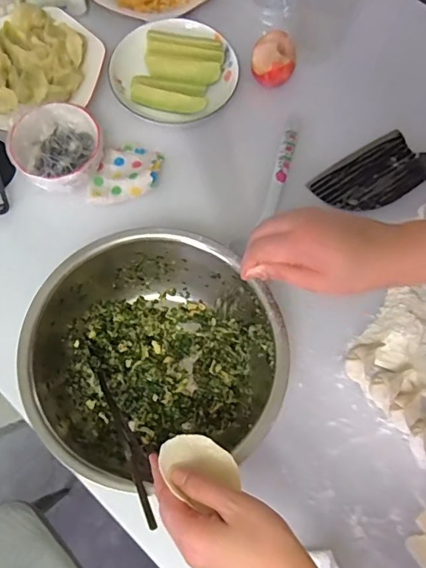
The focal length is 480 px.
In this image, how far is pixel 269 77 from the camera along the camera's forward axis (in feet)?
2.273

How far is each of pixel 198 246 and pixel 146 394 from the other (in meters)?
0.181

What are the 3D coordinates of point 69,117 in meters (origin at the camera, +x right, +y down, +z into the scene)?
(-0.192, -0.219, 0.627)

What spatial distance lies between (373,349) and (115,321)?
0.997 feet

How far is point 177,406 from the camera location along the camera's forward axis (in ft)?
1.798

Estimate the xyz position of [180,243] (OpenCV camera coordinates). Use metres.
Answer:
(-0.038, -0.043, 0.532)

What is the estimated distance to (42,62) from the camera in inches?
27.25

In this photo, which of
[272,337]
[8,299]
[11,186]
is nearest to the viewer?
[272,337]

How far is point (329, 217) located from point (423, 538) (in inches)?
15.15

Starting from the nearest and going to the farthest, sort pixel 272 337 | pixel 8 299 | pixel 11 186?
pixel 272 337, pixel 8 299, pixel 11 186

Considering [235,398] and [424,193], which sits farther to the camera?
[424,193]

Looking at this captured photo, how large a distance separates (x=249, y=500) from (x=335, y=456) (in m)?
0.221

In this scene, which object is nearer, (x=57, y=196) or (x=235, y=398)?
(x=235, y=398)

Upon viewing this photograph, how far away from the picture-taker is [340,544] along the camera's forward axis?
0.526 m

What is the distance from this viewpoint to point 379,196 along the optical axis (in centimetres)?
66.5

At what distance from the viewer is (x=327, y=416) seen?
56.9 centimetres

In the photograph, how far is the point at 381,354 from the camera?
23.34 inches

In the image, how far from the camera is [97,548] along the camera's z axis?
1187 mm

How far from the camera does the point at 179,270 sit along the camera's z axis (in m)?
0.573

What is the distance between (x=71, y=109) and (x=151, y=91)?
119 mm

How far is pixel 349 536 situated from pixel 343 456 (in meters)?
0.084

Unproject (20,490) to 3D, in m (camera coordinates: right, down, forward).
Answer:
(-0.538, 0.578, 1.260)
